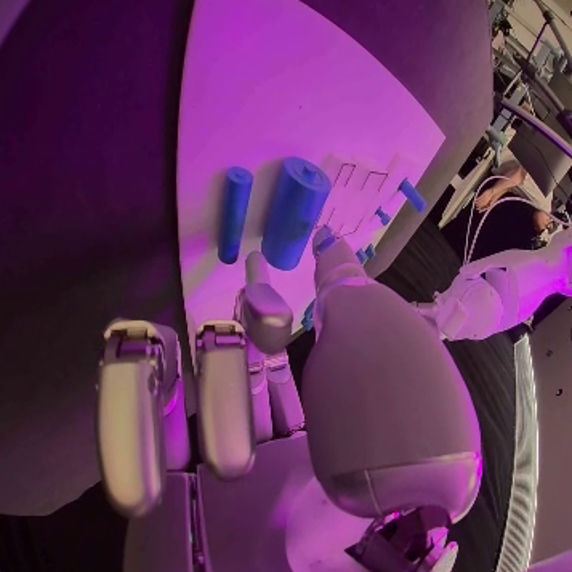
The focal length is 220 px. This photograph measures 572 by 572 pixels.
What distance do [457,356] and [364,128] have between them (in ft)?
5.703

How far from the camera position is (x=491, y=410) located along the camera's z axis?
1.132 metres

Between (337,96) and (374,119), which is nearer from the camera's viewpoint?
(337,96)

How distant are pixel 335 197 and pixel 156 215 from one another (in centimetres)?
13.6

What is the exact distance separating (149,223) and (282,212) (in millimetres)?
77

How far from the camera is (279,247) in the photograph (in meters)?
0.146

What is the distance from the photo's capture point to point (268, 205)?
0.149 metres

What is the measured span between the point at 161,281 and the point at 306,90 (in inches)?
5.01

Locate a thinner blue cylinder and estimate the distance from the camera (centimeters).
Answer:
(234,213), 11.3 centimeters

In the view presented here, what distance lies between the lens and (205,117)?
0.083 m

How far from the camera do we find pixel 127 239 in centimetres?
9.6

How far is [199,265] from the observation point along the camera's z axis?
14.1 cm

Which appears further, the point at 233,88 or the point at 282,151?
the point at 282,151

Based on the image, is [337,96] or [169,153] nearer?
[169,153]

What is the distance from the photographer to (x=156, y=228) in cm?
10.6

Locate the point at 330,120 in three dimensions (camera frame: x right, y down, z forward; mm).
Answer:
(28, -89, 128)

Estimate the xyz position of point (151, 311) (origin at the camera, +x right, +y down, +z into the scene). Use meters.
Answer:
(-0.097, 0.013, 0.138)

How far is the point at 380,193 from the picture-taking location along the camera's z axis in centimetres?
23.6

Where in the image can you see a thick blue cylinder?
(292, 213)
